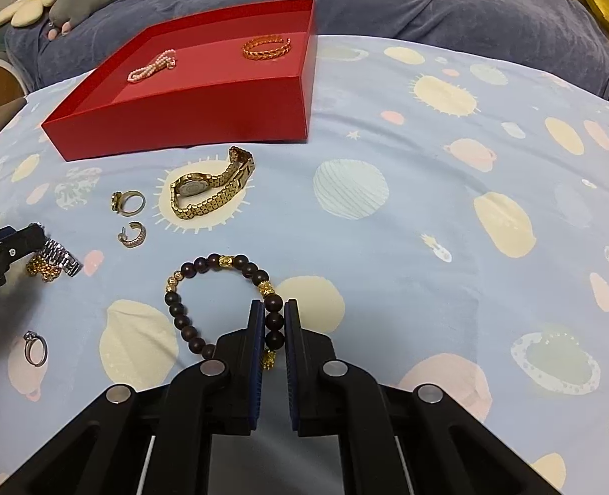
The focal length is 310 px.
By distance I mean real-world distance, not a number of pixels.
Distance (the spot at (118, 331), the spot at (275, 348)) - 86 mm
camera depth of the spot at (92, 137) - 200 mm
the spot at (352, 119) camera depth - 218 mm
depth reading for the spot at (284, 187) - 186 mm
front-most of the spot at (246, 261), the spot at (275, 348) - the spot at (275, 348)
distance camera to the spot at (118, 331) - 138 mm
estimated 3D distance, the spot at (246, 261) to the spot at (92, 137) - 182 mm
